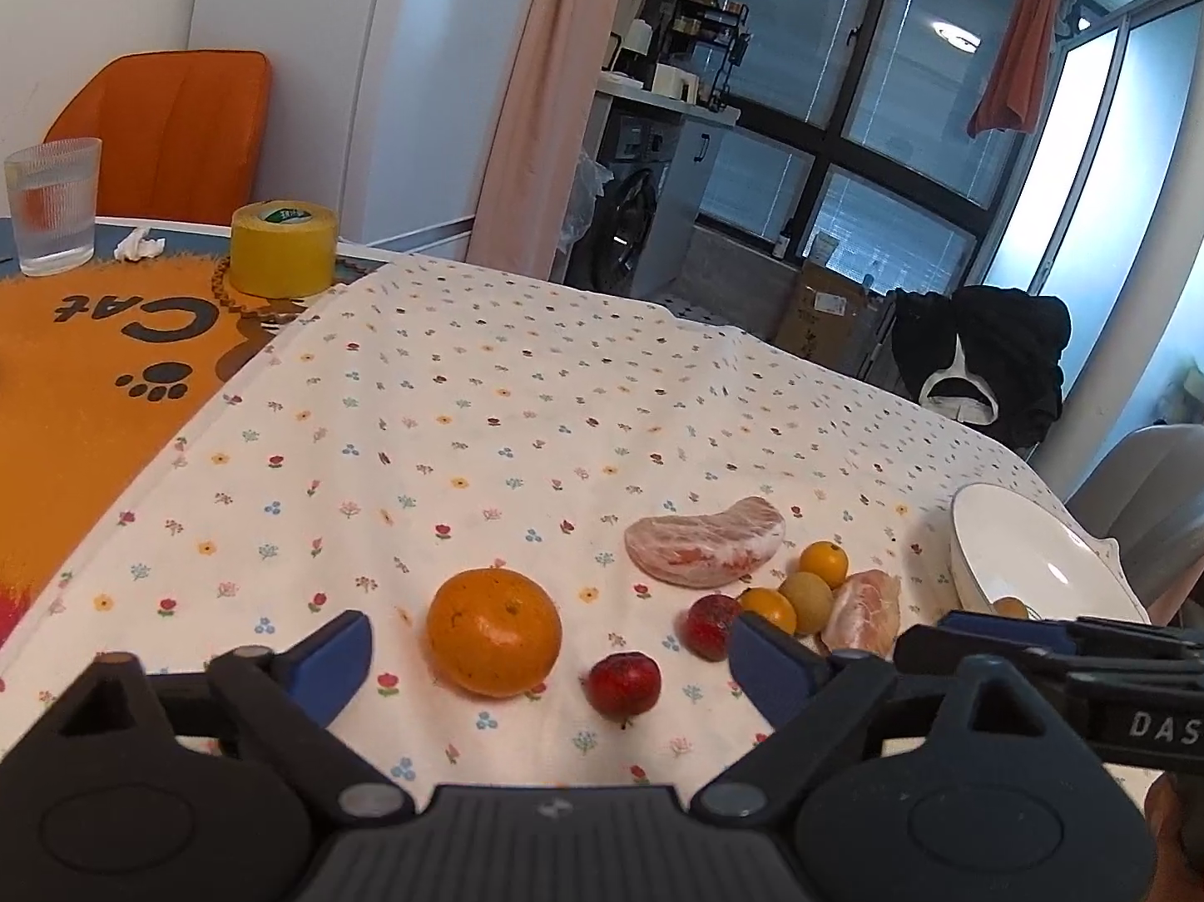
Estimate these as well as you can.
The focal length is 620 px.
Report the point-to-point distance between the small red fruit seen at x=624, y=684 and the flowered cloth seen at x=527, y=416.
approx 17.7 centimetres
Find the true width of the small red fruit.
Around 2.6 centimetres, I'd say.
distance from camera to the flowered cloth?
It's roughly 33.3 centimetres from the lens.
